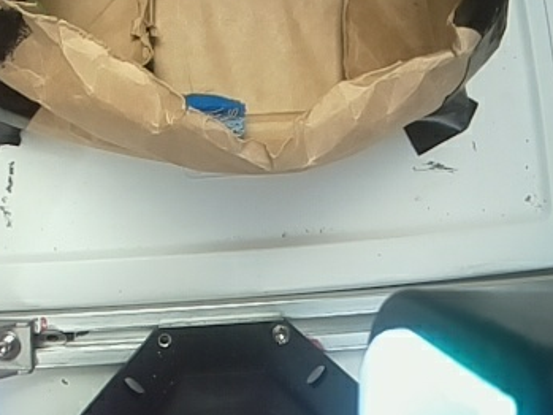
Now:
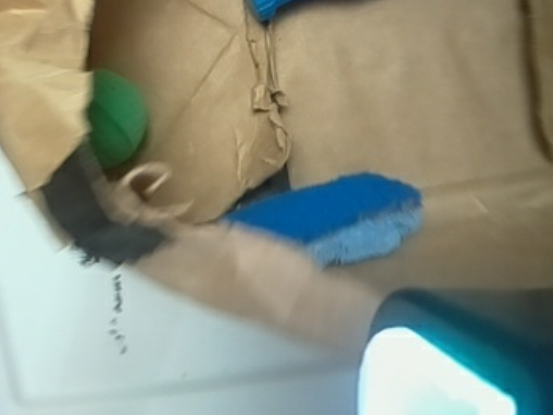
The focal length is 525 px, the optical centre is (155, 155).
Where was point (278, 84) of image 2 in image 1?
[153, 22]
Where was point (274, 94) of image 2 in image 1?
[149, 27]
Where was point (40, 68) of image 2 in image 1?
out of view
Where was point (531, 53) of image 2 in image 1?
[347, 23]
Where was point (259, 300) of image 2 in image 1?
[75, 81]
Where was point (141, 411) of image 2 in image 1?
[15, 276]
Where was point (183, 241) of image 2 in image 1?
[31, 36]
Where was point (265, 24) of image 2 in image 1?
out of view
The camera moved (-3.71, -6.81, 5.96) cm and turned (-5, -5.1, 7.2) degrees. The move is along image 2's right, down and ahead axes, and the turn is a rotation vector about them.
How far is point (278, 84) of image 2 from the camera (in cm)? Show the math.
In image 1: (153, 22)
Lens distortion: small
Corrected for the turn = (153, 22) rotated by (5, 5.1, -7.2) degrees = (180, -30)
Shift in y = -30 − 84 = -114 px
Pixels from centre = -30 − 155 = -185 px
Depth = (focal length × move down − pixels from centre × move ahead) ÷ shift = (525 × (-6.81) − (-185) × 5.96) ÷ (-114) = (-3575.25 − (-1102.6)) ÷ (-114) = -2472.65 ÷ (-114) = 21.7 cm
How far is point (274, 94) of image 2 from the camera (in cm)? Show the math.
In image 1: (149, 27)
Lens distortion: small
Corrected for the turn = (149, 27) rotated by (5, 5.1, -7.2) degrees = (177, -24)
Shift in y = -24 − 94 = -118 px
Pixels from centre = -24 − 155 = -179 px
Depth = (focal length × move down − pixels from centre × move ahead) ÷ shift = (525 × (-6.81) − (-179) × 5.96) ÷ (-118) = (-3575.25 − (-1066.84)) ÷ (-118) = -2508.41 ÷ (-118) = 21.3 cm
